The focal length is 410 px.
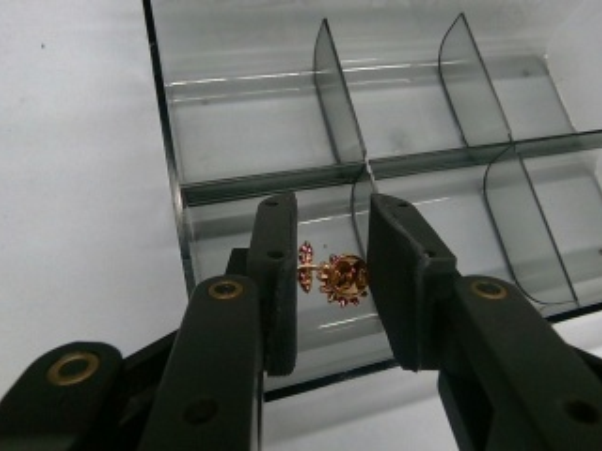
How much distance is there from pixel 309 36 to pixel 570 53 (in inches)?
4.64

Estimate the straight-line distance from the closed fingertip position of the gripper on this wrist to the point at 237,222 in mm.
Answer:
48

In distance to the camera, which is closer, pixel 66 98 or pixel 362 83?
pixel 66 98

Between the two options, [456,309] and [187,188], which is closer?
[456,309]

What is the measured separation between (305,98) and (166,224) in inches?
2.94

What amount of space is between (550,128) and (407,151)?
0.07 m

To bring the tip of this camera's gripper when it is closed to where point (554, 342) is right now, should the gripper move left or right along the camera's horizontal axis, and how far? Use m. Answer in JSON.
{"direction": "right", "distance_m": 0.027}

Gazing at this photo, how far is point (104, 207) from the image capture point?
0.462 feet

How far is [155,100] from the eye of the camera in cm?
15.6

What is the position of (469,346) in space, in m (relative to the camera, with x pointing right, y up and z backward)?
(0.027, -0.020, -0.066)

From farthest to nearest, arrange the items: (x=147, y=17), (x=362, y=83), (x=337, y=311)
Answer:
(x=362, y=83)
(x=337, y=311)
(x=147, y=17)

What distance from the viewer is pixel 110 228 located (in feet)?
0.46

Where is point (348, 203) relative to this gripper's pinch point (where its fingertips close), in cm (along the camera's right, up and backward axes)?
(0.7, 1.0, -4.3)

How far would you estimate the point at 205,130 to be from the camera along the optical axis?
155 mm

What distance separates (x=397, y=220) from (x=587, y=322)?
0.404ft

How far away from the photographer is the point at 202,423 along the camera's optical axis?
4.8 cm

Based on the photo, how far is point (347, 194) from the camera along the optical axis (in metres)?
0.15

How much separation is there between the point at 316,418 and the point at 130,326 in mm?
67

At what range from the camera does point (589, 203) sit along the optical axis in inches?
6.87

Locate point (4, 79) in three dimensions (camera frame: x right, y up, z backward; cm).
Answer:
(-10.8, 5.3, -14.8)

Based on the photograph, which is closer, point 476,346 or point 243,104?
point 476,346

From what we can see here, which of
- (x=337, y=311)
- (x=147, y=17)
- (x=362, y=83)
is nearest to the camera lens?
(x=147, y=17)

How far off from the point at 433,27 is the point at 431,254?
0.483ft

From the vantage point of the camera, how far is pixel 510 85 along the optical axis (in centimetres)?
18.6

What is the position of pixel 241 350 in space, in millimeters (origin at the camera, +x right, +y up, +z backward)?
(-9, -18, -59)

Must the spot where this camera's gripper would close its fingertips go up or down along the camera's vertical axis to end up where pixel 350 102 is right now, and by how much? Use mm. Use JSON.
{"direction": "up", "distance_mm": 44}

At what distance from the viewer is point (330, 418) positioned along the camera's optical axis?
133mm
